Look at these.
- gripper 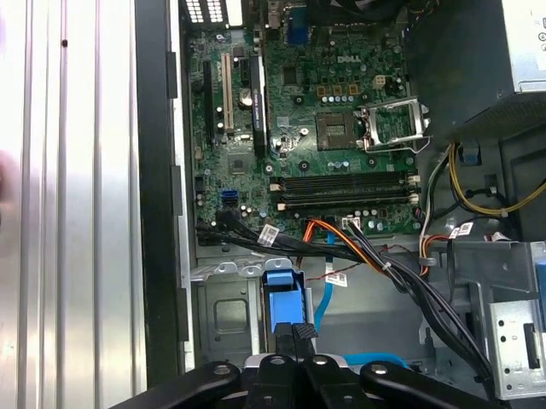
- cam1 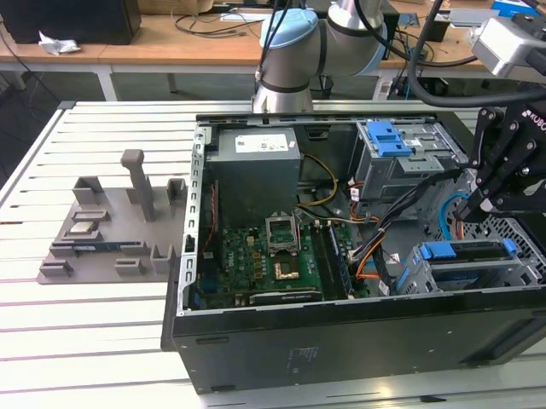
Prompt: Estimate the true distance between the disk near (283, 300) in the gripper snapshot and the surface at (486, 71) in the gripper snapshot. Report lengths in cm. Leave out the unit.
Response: 24.1

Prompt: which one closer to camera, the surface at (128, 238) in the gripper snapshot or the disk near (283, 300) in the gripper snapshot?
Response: disk near (283, 300) in the gripper snapshot

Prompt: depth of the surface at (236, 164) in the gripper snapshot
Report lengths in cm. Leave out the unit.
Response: 37.4

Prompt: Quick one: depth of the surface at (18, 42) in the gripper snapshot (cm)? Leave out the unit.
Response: 40.7

